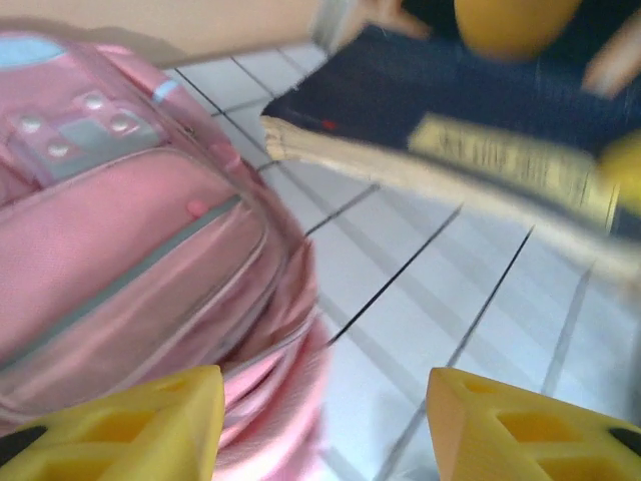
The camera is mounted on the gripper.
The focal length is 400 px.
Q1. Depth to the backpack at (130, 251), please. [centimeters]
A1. 27.3 centimetres

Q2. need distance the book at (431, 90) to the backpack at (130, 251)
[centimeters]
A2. 21.9 centimetres

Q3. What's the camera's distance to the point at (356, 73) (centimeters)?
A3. 22.8 centimetres

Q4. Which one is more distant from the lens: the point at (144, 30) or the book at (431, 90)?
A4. the point at (144, 30)

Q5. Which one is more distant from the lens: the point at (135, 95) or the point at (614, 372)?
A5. the point at (614, 372)

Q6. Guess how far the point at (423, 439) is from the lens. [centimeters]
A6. 34.0 centimetres

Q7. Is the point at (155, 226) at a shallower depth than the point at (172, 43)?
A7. yes

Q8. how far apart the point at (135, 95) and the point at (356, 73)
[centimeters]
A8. 26.5 centimetres

